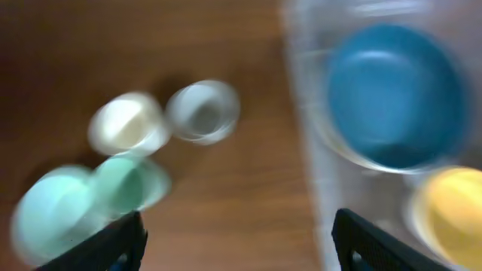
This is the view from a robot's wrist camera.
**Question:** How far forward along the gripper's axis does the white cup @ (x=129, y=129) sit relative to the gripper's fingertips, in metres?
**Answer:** 0.278 m along the approach axis.

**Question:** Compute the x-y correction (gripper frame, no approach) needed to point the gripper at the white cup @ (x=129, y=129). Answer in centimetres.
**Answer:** It's 17.6 cm to the left and 8.6 cm down.

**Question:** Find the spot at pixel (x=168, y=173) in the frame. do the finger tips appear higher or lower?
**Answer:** The finger tips are lower in the frame.

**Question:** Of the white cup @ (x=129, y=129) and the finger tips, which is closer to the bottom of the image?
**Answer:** The finger tips are nearer the bottom of the image than the white cup @ (x=129, y=129).

